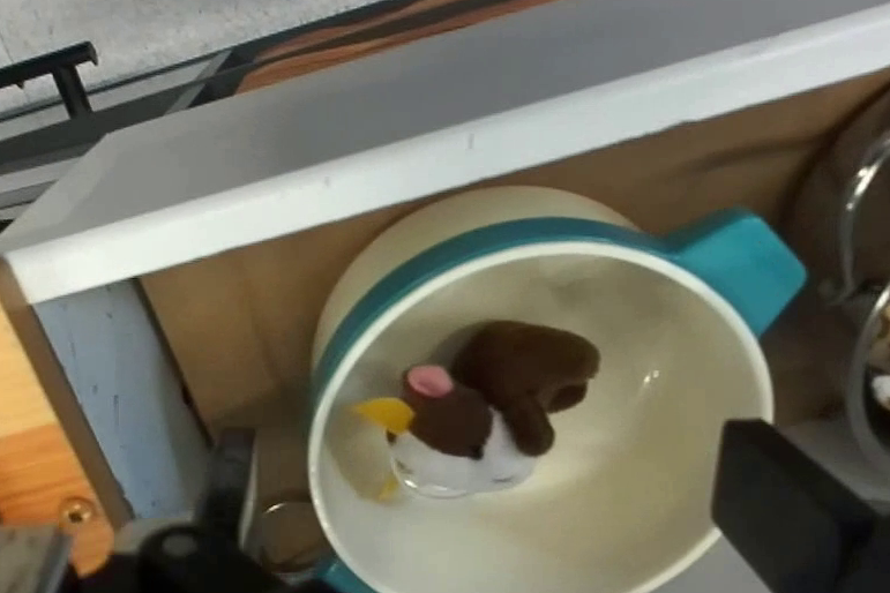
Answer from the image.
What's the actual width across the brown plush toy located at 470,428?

About 0.041 m

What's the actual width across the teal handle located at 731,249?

About 0.020 m

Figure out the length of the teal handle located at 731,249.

About 0.030 m

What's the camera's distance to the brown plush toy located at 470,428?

About 0.242 m

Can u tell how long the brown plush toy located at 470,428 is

About 0.068 m

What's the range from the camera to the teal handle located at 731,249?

About 0.204 m

